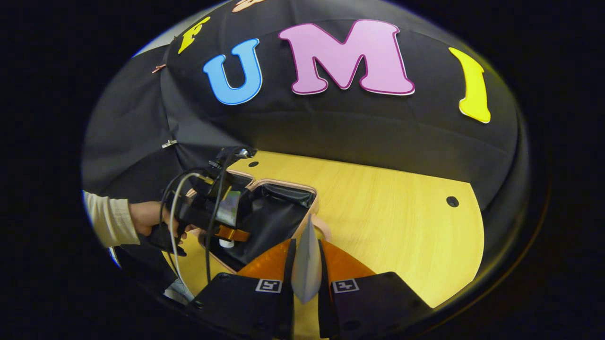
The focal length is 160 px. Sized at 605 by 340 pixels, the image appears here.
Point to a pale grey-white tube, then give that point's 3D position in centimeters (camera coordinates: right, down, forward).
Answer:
(306,259), at (0.3, 6.7, 9.0)

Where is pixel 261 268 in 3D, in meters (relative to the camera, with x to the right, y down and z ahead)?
(-0.027, 0.068, 0.076)

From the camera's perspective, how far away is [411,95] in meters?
0.275

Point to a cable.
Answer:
[172, 217]

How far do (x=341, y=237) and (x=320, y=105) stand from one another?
1.395 feet

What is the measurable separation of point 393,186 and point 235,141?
73.5cm

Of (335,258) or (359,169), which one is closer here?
(335,258)

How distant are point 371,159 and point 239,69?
24.38 inches

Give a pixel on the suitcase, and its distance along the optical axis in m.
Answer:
[288, 185], 0.438 m

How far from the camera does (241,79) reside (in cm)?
42.1

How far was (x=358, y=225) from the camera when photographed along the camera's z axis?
13.79 inches

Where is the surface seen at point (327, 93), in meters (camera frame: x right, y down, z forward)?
(0.072, -0.270, 0.383)

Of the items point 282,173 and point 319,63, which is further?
point 282,173

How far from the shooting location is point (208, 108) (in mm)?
548

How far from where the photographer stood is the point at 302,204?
1.380 feet

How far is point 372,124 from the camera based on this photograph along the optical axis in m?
0.405

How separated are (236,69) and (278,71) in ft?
0.607

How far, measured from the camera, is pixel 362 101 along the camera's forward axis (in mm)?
362

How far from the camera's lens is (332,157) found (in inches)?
23.31

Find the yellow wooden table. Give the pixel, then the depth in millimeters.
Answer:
[401, 226], 310 millimeters

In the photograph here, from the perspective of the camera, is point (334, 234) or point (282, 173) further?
point (282, 173)
